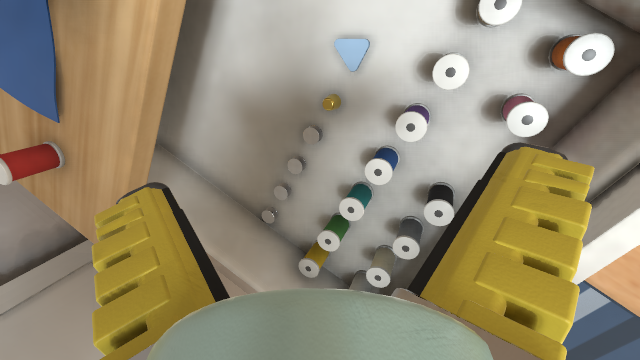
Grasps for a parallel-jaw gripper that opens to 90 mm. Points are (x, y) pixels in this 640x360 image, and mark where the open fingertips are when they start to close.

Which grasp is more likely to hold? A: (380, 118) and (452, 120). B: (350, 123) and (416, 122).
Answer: A

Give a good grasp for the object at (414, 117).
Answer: [[392, 107], [438, 132]]

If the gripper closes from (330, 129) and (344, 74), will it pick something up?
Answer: Yes

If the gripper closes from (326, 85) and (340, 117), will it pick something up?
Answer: Yes

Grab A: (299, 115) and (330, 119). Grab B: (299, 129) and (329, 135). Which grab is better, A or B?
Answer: B

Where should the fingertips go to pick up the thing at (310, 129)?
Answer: [[299, 131], [329, 136]]

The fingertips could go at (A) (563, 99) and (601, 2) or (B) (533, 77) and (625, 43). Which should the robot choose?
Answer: B

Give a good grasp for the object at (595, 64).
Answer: [[525, 39], [627, 69]]

